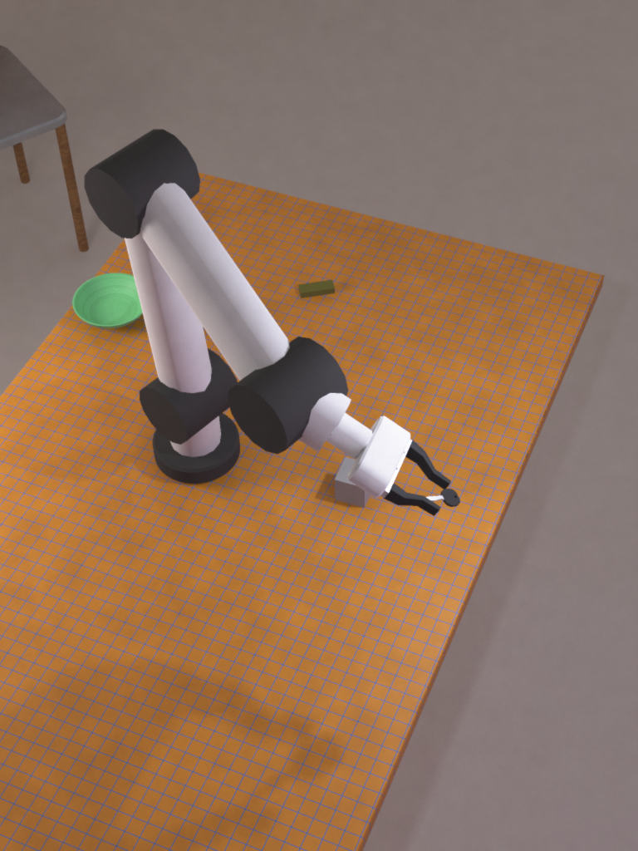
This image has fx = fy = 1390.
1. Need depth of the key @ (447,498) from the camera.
1.79 meters
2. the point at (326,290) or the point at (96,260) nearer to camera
the point at (326,290)
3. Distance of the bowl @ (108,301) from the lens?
2.46 meters
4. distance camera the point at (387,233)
2.57 meters
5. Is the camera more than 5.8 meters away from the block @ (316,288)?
no
